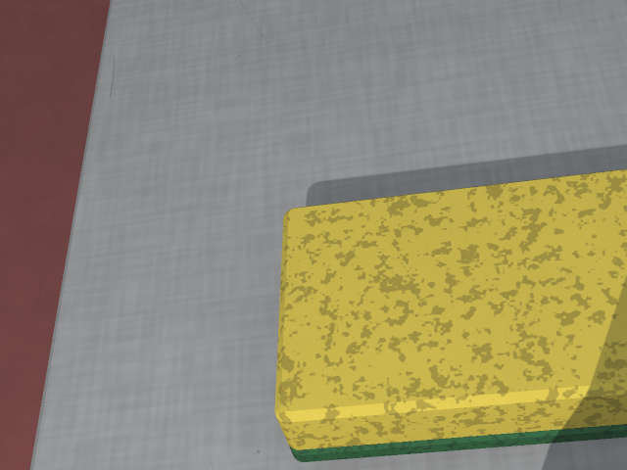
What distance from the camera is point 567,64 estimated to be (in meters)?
0.36

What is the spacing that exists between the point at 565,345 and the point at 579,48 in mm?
142

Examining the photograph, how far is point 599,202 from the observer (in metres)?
0.28

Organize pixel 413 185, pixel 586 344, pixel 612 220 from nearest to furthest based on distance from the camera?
pixel 586 344 → pixel 612 220 → pixel 413 185

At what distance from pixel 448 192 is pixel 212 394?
0.09 metres

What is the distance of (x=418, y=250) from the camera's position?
0.29m

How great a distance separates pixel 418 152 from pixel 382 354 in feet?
0.32

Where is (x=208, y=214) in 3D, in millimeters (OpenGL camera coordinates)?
(-35, 7, -345)

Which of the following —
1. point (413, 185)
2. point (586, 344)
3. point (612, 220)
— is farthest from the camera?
point (413, 185)

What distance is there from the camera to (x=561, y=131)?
0.34 meters

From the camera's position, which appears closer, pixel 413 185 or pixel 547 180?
pixel 547 180

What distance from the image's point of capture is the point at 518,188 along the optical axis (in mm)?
294

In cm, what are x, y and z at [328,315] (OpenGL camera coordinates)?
(0.4, -2.2, -27.8)

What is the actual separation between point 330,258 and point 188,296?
5.7 cm

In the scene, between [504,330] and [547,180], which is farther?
[547,180]

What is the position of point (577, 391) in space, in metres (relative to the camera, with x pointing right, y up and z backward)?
(0.064, -0.038, -0.251)

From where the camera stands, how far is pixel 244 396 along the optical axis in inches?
11.68

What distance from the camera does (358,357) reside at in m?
0.27

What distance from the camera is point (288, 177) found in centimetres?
34.9

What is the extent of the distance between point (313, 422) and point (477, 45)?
0.560 feet

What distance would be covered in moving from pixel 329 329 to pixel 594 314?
0.07 meters

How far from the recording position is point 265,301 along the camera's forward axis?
31.7 centimetres

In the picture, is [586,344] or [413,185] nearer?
[586,344]
